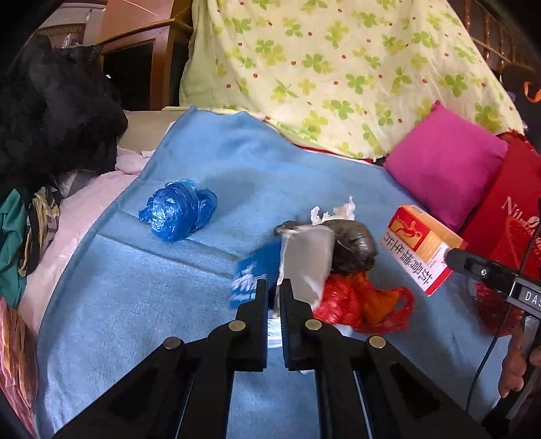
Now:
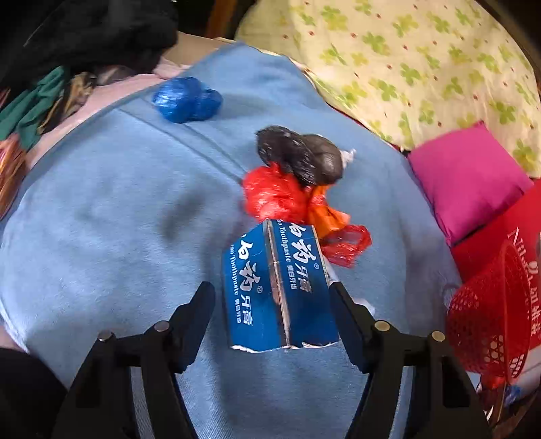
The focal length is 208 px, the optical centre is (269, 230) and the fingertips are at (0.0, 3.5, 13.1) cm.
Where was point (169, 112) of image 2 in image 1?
[170, 236]
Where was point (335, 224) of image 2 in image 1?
[389, 305]
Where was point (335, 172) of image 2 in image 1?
[370, 252]
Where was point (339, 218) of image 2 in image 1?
[391, 297]
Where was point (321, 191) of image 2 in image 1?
[364, 276]
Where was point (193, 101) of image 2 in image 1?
[192, 215]
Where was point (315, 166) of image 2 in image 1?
[353, 255]
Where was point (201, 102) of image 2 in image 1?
[199, 212]
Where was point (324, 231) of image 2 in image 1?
[381, 313]
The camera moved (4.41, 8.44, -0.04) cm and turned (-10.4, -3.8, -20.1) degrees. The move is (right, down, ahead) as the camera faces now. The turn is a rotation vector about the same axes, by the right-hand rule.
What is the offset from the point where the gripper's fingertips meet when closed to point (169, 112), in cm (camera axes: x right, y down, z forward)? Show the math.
Same point in image 1: (170, 236)
Lens distortion: too large to triangulate
Estimated depth ≈ 21.5 cm
Right of the camera ≈ -13.0 cm
Down from the camera ≈ -15.3 cm
Offset = (right, down, depth) − fingertips = (-13.0, -15.3, 21.5) − (0.0, 3.5, 13.1) = (-13.0, -18.8, 8.4) cm
Between the fingers? no
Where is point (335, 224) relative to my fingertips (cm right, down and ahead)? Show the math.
Same point in image 1: (389, 305)
Lens distortion: too large to triangulate
Estimated depth ≈ 17.5 cm
Right of the camera ≈ 5.8 cm
Down from the camera ≈ -0.5 cm
Offset = (right, down, depth) − fingertips = (5.8, -0.5, 17.5) − (0.0, 3.5, 13.1) = (5.8, -4.0, 4.4) cm
Between the fingers? no
